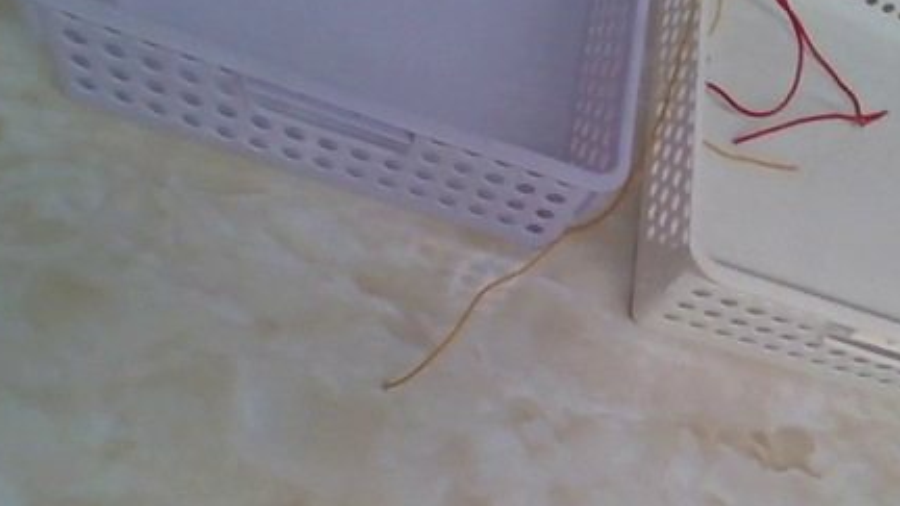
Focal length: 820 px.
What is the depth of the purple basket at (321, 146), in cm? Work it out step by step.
True size ≈ 25.7 cm
Opposite edges: (48, 44), (644, 44)
Size in the image = 644 − 48 = 596 px
Depth = focal length × true size / size in the image = 820 × 25.7 / 596 = 35.4 cm
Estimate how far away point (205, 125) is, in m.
0.365
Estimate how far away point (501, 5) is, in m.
0.486
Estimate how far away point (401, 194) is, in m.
0.395
